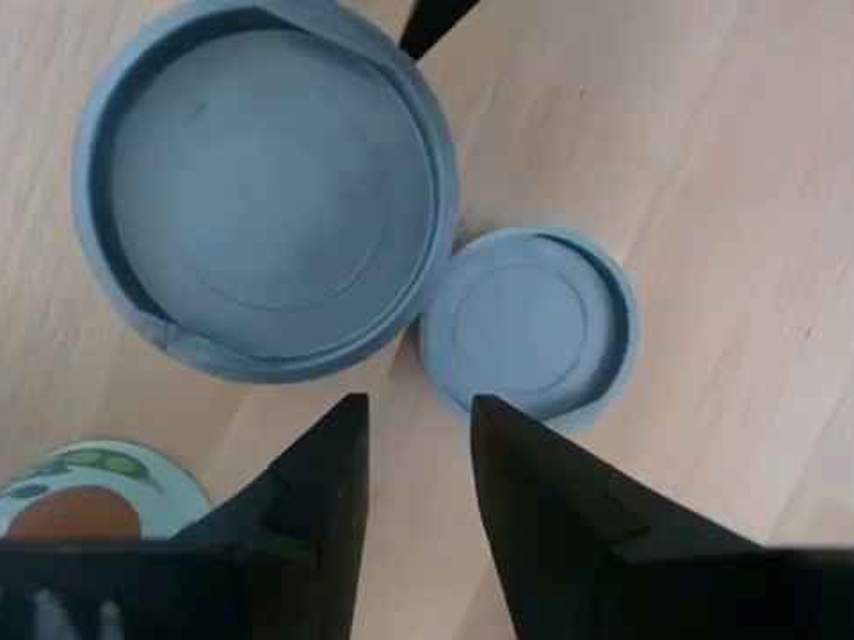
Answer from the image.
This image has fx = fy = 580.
How much further along its pointing direction must the tool tip go to reach the level of the small can near column 531, row 328? Roughly is fine.
approx. 3 inches

On which side, left or right, of the fingers is the wide can near column 258, row 196?
left

Is the pointing axis of your fingers within 1 inch of the small can near column 531, row 328?
no

